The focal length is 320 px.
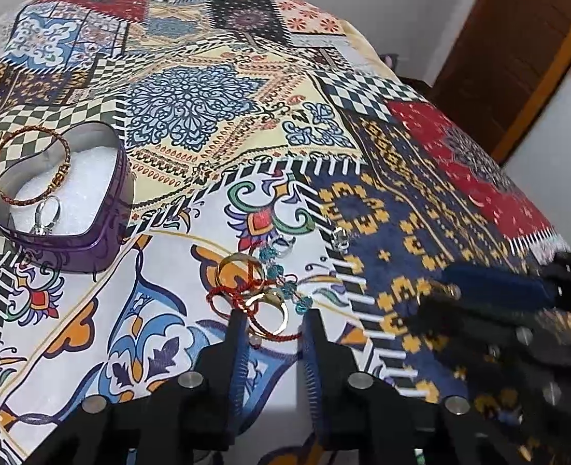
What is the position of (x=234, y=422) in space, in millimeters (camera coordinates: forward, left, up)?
(70, 13, -48)

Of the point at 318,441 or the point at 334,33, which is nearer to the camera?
the point at 318,441

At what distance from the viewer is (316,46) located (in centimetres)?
54.8

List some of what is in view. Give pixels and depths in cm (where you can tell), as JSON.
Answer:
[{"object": "wooden door", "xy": [530, 9]}, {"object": "patterned bedspread", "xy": [193, 108], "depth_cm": 24.0}, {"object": "beaded bracelet", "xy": [27, 164]}, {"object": "purple heart-shaped tin", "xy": [68, 212], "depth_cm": 15.0}]

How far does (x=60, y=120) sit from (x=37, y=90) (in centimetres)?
14.5

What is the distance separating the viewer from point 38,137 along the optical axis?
0.643 feet

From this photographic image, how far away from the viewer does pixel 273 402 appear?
0.10 m

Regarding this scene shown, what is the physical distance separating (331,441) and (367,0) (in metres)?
1.84

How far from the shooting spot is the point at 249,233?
0.15 m

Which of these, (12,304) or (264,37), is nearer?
(12,304)

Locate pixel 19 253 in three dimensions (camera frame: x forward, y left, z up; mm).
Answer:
(153, 172, -13)

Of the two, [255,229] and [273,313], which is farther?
[255,229]

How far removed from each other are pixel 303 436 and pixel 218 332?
0.05 m

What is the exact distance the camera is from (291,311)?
0.13 m

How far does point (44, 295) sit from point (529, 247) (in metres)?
0.35

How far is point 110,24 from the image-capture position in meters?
0.40

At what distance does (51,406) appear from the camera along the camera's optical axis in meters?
0.10

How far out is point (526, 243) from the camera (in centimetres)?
21.3
